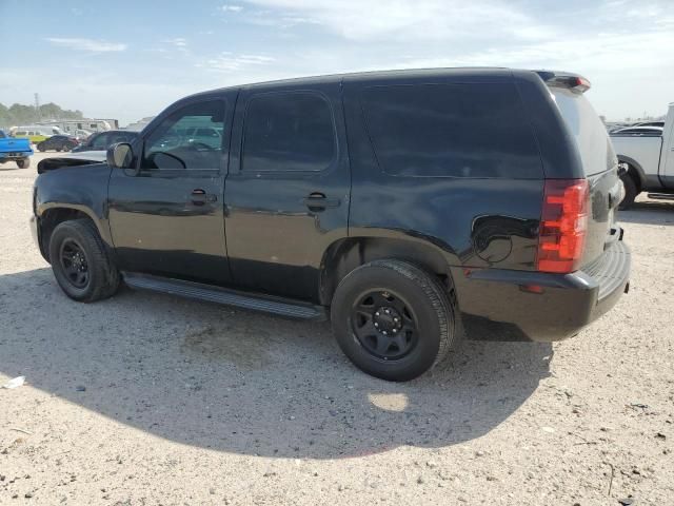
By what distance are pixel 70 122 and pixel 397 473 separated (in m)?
62.4

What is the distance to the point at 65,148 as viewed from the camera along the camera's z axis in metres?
39.8

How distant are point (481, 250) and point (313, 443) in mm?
1373

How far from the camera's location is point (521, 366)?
3.68 meters

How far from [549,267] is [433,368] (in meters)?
1.07

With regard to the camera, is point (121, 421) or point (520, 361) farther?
point (520, 361)

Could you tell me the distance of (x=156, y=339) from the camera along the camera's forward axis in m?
4.12

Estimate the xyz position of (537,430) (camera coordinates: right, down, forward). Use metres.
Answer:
(1.08, 0.95, 2.89)

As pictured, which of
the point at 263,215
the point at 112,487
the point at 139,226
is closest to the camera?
the point at 112,487

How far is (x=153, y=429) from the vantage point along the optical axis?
2.92 meters

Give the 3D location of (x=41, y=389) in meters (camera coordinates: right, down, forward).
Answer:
(-1.84, 0.85, 3.36)

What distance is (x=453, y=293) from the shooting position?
3277 millimetres

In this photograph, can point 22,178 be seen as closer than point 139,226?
No

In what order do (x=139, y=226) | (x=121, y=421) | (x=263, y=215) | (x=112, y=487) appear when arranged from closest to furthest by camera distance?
1. (x=112, y=487)
2. (x=121, y=421)
3. (x=263, y=215)
4. (x=139, y=226)

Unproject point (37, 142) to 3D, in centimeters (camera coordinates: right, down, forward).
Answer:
(-2456, -902, 4416)

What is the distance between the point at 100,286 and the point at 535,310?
12.0 feet

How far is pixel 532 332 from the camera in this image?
305 centimetres

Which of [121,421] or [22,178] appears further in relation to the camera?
[22,178]

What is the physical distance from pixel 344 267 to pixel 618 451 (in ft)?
6.17

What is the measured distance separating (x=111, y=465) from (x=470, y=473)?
68.0 inches

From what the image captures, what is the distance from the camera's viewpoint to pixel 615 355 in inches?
149

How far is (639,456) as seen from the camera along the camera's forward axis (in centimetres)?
264

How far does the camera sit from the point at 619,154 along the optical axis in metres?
10.1
